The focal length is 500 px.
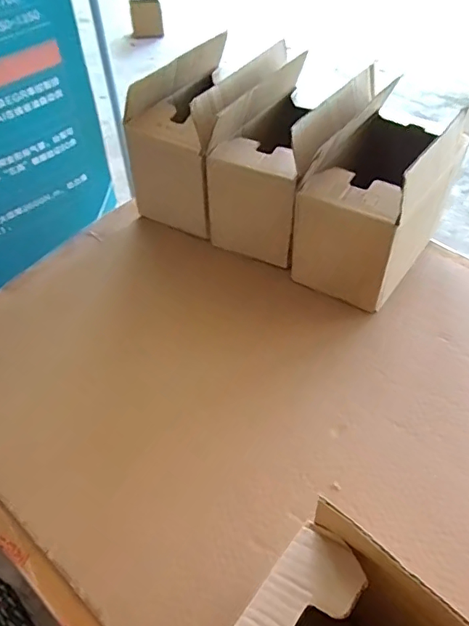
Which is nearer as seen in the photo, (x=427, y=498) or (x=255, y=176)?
(x=427, y=498)

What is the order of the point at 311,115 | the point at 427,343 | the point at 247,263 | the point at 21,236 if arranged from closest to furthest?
the point at 311,115
the point at 427,343
the point at 247,263
the point at 21,236

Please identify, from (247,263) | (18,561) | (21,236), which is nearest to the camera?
(18,561)

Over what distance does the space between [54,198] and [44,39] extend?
0.296 metres

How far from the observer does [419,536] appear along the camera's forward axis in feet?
1.648

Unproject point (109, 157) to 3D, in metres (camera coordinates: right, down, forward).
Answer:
(-0.265, -0.331, 1.064)

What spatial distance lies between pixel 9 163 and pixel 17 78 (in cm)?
14.5

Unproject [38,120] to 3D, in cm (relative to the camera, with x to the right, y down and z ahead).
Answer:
(-35.4, -34.8, 90.2)

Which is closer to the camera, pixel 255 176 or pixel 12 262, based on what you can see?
pixel 255 176

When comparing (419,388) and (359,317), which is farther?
(359,317)

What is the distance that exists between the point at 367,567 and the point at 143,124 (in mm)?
612

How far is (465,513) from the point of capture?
1.688ft

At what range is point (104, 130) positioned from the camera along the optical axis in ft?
3.329

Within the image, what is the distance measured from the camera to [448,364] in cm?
64.0

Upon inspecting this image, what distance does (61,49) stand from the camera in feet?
2.816

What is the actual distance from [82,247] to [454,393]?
21.85 inches

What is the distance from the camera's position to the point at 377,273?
2.036 feet

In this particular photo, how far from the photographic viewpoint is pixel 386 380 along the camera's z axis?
0.633 m

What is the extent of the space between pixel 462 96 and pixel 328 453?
244.4 cm

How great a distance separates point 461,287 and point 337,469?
32.4 centimetres

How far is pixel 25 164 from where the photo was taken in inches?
36.58

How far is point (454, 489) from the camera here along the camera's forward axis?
53.2 centimetres

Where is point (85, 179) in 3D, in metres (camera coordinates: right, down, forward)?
(-0.313, -0.281, 1.051)
